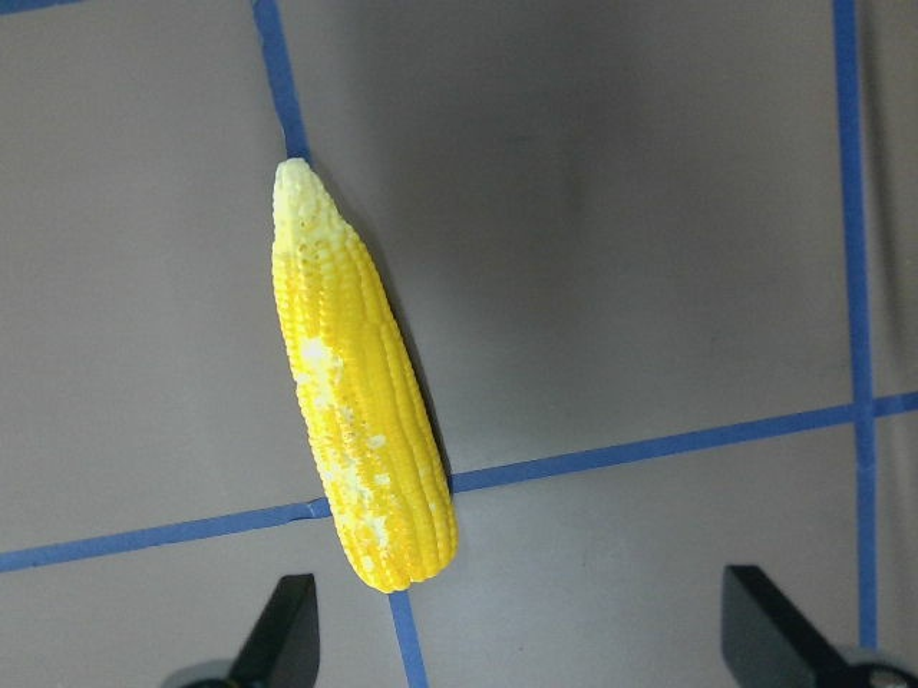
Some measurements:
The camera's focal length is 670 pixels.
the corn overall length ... 0.182m
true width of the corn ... 0.047m
